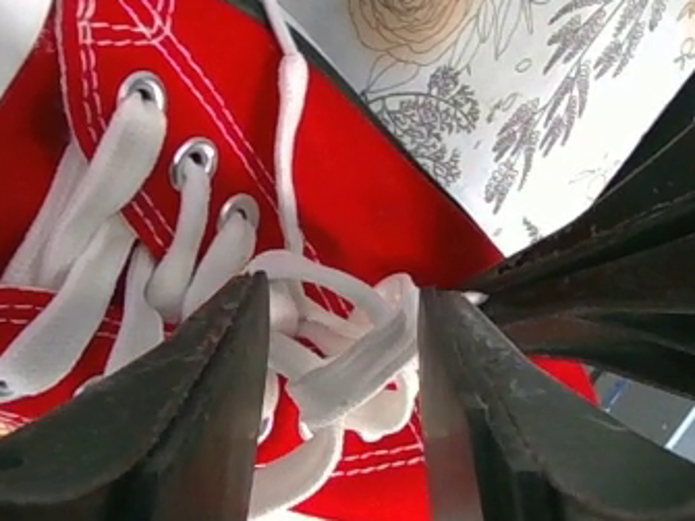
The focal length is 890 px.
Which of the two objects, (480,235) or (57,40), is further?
(480,235)

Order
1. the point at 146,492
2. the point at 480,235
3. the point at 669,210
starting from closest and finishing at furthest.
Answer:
the point at 146,492, the point at 669,210, the point at 480,235

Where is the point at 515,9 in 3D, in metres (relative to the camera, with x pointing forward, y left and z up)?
(0.225, -0.043, 0.065)

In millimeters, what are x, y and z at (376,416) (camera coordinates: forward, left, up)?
(175, -6, -30)

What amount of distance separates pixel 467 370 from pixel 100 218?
0.06 meters

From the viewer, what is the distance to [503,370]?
4.12 inches

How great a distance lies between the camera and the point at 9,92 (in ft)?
0.40

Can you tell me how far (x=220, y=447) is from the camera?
10.1 centimetres

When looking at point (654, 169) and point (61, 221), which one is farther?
point (654, 169)

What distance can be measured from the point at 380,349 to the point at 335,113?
0.148 feet

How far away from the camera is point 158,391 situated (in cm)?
9.7

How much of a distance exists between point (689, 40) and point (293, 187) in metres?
0.17

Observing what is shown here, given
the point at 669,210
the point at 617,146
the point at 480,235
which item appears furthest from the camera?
the point at 617,146

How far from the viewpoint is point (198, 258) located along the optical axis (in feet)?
0.50

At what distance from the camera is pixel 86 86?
0.416ft

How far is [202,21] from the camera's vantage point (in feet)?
0.46

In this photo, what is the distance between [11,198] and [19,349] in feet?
0.07

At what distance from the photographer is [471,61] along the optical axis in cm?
22.4

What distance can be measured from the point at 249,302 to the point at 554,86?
144mm

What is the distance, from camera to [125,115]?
0.13 meters

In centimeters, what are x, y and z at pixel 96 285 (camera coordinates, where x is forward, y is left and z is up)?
(13.8, 3.8, -0.4)

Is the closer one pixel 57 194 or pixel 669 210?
pixel 57 194

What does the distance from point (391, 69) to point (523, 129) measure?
0.05m
